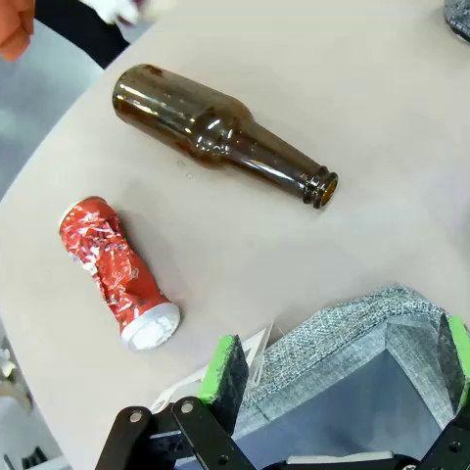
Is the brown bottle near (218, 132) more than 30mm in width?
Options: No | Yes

Yes

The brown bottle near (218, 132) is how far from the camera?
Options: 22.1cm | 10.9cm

22.1cm

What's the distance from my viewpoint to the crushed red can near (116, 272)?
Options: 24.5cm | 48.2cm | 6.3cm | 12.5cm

24.5cm

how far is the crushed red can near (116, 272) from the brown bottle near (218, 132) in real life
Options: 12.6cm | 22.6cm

12.6cm

